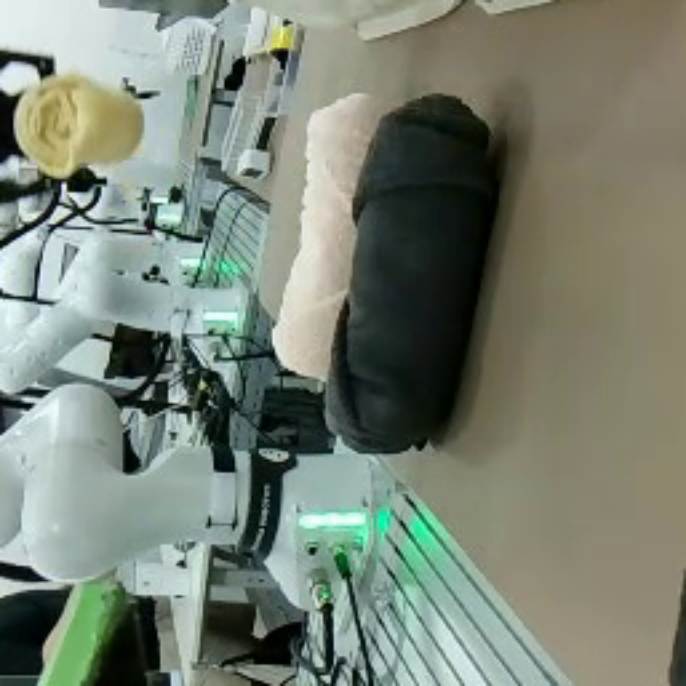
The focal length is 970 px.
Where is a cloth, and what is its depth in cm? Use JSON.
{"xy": [425, 209], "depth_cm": 53.8}
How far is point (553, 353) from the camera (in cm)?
47.9
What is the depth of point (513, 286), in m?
0.534
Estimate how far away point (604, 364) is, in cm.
43.2
